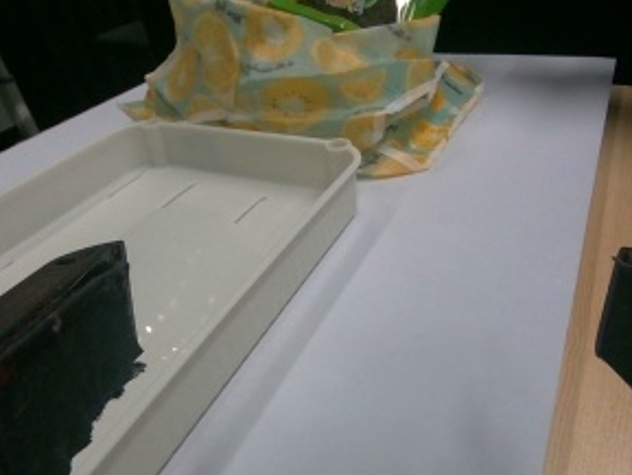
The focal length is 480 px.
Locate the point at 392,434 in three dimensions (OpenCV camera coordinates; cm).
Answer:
(3.0, 7.6, 18.1)

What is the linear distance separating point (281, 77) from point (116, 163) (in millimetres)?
147

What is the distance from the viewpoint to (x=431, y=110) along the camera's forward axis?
37.0cm

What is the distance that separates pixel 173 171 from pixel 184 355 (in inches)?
9.05

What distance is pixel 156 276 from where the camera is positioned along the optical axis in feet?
0.900

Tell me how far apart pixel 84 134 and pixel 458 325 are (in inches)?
16.33

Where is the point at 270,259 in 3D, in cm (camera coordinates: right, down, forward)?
(-2.1, 1.0, 21.6)

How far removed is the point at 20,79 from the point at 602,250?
1645 mm

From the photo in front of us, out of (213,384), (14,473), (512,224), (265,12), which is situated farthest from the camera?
(265,12)

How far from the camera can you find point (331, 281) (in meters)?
0.257

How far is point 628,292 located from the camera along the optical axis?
0.082m

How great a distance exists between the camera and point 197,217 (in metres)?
0.319

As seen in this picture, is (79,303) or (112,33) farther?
(112,33)

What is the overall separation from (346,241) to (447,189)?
8.4 cm

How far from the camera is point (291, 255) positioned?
23.3 cm

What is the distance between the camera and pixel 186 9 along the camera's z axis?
345 millimetres

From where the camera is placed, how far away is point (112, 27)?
56.50 inches

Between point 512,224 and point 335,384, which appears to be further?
point 512,224

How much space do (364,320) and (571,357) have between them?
3.63 inches

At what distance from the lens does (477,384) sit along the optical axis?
19.5cm

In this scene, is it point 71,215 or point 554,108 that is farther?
point 554,108

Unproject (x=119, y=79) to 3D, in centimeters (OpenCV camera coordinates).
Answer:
(-56.8, -45.5, 138.1)

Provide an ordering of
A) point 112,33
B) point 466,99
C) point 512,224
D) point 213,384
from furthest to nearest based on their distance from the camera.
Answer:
1. point 112,33
2. point 466,99
3. point 512,224
4. point 213,384
